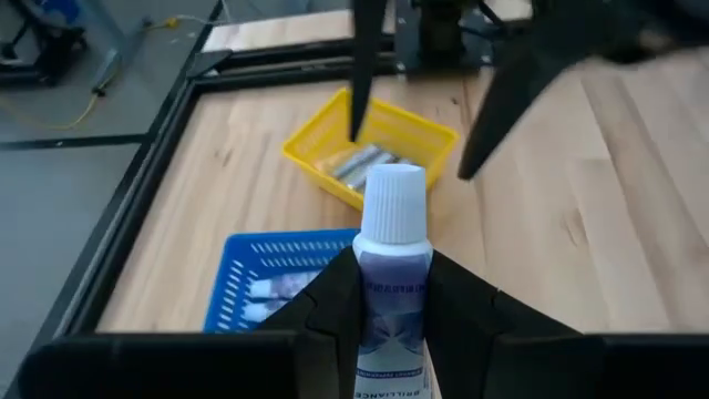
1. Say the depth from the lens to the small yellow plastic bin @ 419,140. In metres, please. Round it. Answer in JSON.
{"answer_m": 0.38}
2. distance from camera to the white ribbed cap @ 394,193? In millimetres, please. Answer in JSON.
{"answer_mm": 91}
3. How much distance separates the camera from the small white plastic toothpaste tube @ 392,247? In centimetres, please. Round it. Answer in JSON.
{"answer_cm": 9}
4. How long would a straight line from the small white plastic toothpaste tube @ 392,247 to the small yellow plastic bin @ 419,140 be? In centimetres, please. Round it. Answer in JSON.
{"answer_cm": 31}
